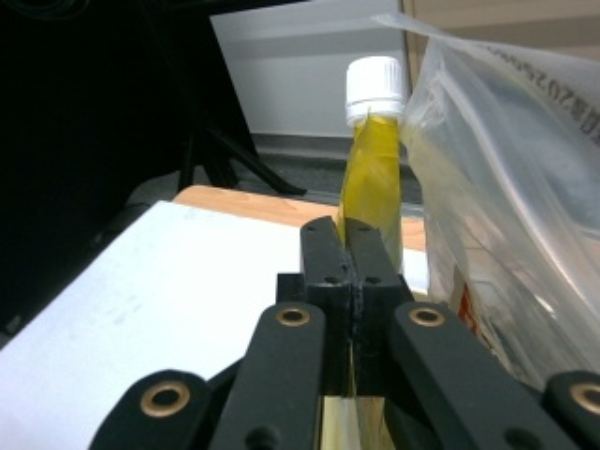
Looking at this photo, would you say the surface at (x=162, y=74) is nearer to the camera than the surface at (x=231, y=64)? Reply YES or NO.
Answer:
YES
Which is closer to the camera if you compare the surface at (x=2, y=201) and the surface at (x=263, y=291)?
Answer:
surface at (x=263, y=291)
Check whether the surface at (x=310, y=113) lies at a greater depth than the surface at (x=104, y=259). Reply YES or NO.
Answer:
YES
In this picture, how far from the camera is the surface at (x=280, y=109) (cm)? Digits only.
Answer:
164
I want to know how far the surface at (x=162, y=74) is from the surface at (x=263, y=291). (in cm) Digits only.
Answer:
116
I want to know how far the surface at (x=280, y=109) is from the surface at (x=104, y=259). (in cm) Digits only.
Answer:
123
